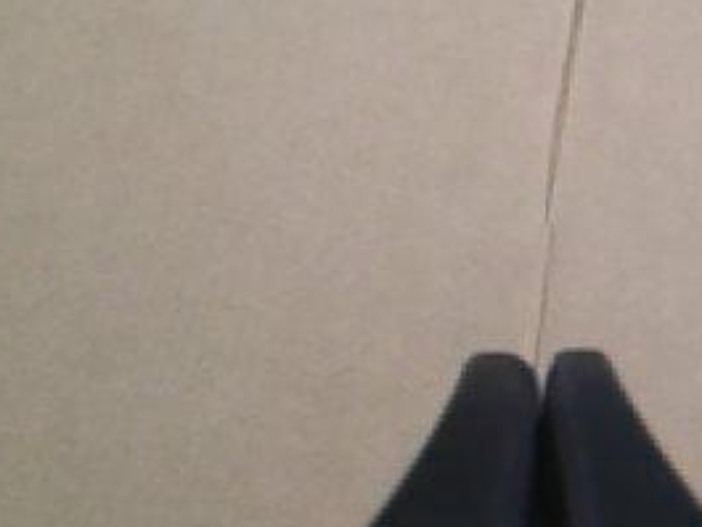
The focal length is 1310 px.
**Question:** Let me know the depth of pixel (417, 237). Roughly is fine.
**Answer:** 35 centimeters

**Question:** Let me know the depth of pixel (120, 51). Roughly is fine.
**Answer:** 36 centimeters

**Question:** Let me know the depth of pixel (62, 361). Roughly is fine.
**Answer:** 35 centimeters

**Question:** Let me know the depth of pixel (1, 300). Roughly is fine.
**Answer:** 36 centimeters

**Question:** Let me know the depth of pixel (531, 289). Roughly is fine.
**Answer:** 34 centimeters

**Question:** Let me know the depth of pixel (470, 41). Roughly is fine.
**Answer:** 35 centimeters

